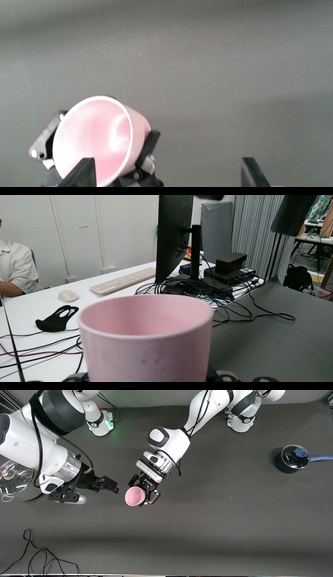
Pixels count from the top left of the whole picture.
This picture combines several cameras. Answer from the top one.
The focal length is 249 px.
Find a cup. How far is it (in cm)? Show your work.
Location: (95, 139)
Opposite edges: (59, 125), (137, 159)
Apparent span = √((137 − 59)² + (159 − 125)²) = 85 px
Real span ≈ 8.9 cm
Distance = focal length × real span / apparent span = 249 × 8.9 / 85 = 26.1 cm
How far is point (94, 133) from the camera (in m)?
0.271
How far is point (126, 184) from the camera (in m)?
0.256
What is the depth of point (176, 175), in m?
0.629
